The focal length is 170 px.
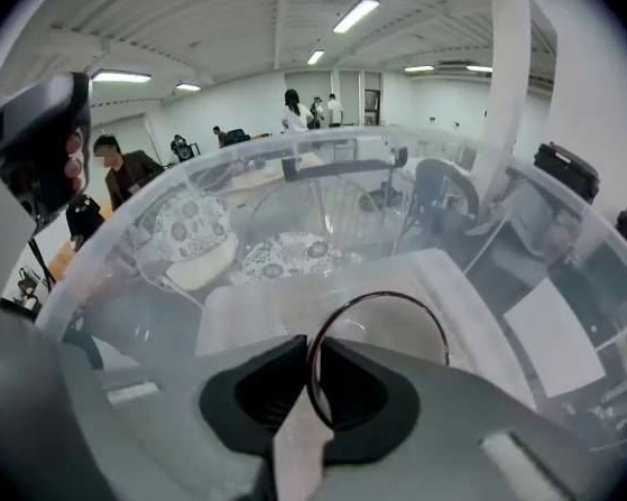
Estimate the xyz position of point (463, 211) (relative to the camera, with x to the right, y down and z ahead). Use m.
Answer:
(0.253, -0.067, 0.227)

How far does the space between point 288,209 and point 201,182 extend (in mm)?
130

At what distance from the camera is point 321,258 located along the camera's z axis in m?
0.38

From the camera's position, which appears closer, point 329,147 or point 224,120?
point 329,147

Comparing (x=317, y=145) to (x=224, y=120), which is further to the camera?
(x=224, y=120)

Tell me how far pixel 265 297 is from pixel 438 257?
448mm

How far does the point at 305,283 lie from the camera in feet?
1.26

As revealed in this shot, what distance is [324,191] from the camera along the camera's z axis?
9.07 inches

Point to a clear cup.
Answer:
[384, 314]

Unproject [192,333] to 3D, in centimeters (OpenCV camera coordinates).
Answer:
(-28.1, 19.1, 31.9)

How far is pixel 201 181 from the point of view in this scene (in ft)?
0.59

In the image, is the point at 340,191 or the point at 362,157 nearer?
the point at 362,157

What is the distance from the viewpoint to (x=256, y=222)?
273 mm

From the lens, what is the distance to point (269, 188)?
0.21 m

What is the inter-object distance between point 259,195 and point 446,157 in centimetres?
28.8

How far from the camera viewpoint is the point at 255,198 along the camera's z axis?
0.23 meters

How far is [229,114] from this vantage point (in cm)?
391.9

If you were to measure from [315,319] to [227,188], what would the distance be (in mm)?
274
